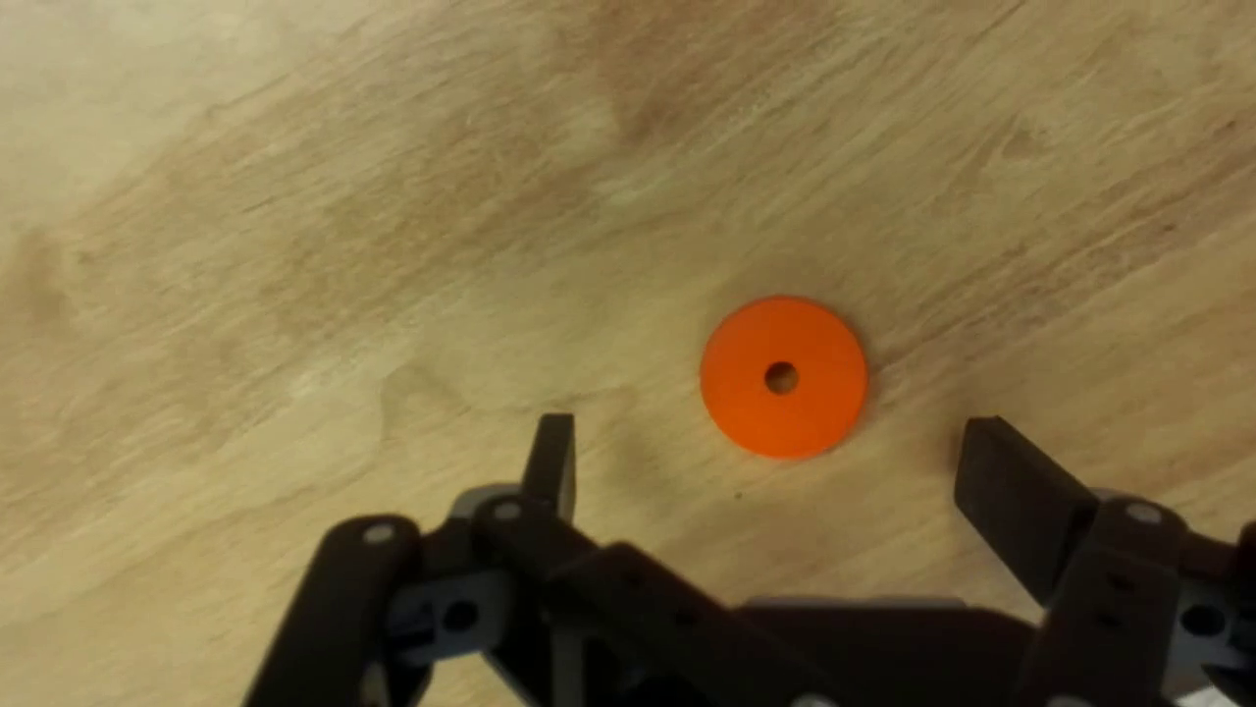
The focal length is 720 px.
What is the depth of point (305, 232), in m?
0.184
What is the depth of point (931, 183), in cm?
16.3
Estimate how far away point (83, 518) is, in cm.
19.8
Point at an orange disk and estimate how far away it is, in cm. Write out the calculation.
Location: (782, 356)
Opposite edges: (725, 319), (843, 437)
Size in pixels = sqrt((843 - 725)**2 + (437 - 319)**2) = 167 px
Real size ~ 3.7 cm
Depth = focal length * real size / size in pixels = 720 * 3.7 / 167 = 16.0 cm
